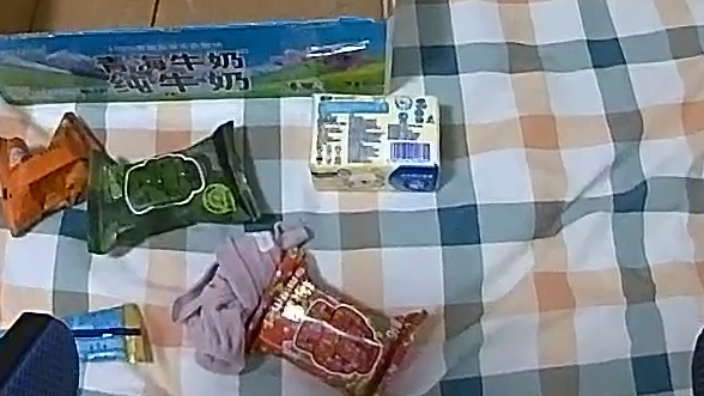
<question>To reach the blue tube from the image centre, should the gripper move away from or towards the image's right edge?</question>
<answer>away from</answer>
<question>Trimming one side off the image so that the orange packet near 44,172 is cut out, which side goes, the right or left?</question>
<answer>left</answer>
